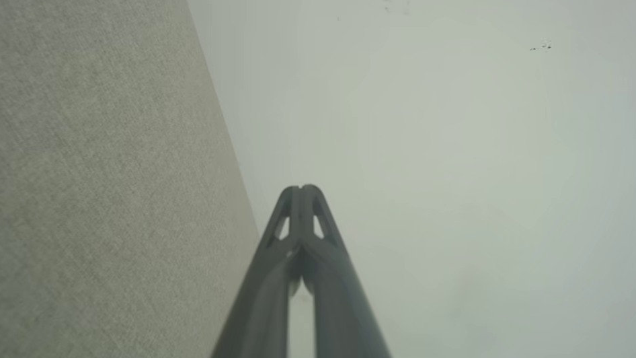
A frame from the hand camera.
<question>Estimate the distance from the camera to the spot at pixel x=37, y=116. Report lengths in centimeters.</question>
<answer>approx. 15.6 centimetres</answer>
<question>Estimate the distance from the camera to the spot at pixel x=388, y=256. Report lengths in centimeters.</question>
<answer>approx. 84.9 centimetres</answer>
<question>Estimate the distance from the camera to the spot at pixel x=153, y=202. Report lengths in centimeters.</question>
<answer>approx. 24.5 centimetres</answer>
